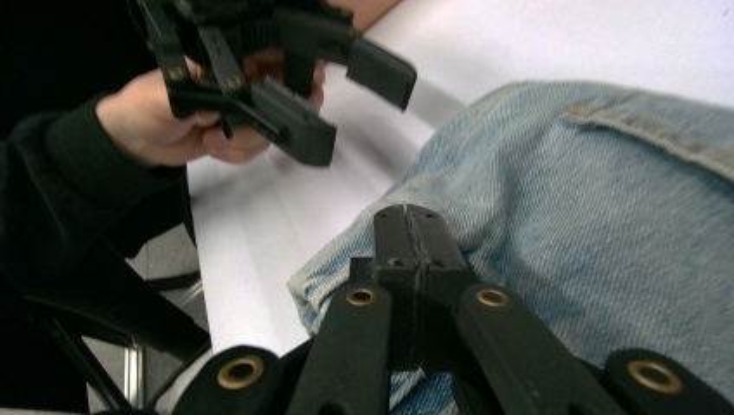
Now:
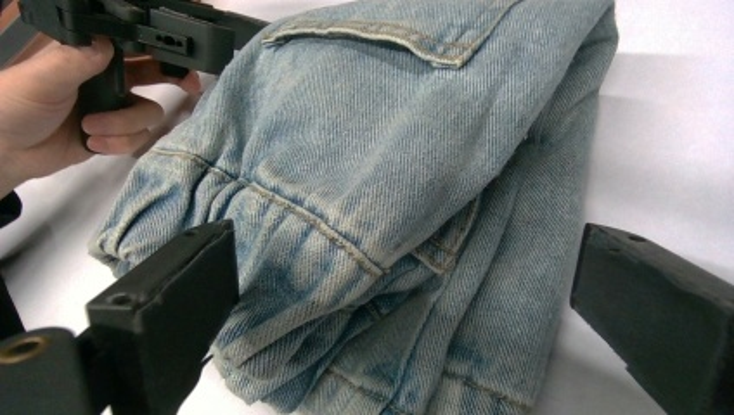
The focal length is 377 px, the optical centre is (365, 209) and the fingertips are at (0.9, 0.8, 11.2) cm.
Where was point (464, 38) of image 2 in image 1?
out of view
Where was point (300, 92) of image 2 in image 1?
[629, 233]
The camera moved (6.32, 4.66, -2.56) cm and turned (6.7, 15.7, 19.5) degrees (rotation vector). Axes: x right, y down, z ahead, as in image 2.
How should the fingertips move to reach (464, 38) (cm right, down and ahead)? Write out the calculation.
Same point in image 1: out of view, so can't triangulate
Estimated depth ≈ 12.7 cm
Right of the camera = (x - centre x) · depth / focal length = (464 - 365) · 12.7 / 377 = 3.3 cm
Down from the camera = (y - centre y) · depth / focal length = (38 - 209) · 12.7 / 377 = -5.8 cm
From the fingertips = (right, down, depth) - fingertips = (3.3, -5.8, 12.7) - (0.9, 0.8, 11.2) = (2.4, -6.6, 1.5) cm
Between the fingers? no
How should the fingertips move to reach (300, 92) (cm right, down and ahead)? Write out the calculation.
Same point in image 1: (629, 233)
Lens distortion: small
Without the rotation = (629, 233) rotated by (-6.7, -15.7, -19.5) degrees = (500, 209)
Disparity in x = 500 - 300 = 200 px
Pixels from centre = 500 - 365 = 135 px
Depth = (focal length · move right - pixels from centre · move ahead) / disparity = (377 · 6.32 - 135 · (-2.56)) / 200 = (2382.64 - (-345.6)) / 200 = 2728.24 / 200 = 13.6 cm
Right of the camera = (x - centre x) · depth / focal length = (300 - 365) · 13.6 / 377 = -2.3 cm
Down from the camera = (y - centre y) · depth / focal length = (92 - 209) · 13.6 / 377 = -4.2 cm
From the fingertips = (right, down, depth) - fingertips = (-2.3, -4.2, 13.6) - (0.9, 0.8, 11.2) = (-3.2, -5.0, 2.4) cm
Between the fingers? no
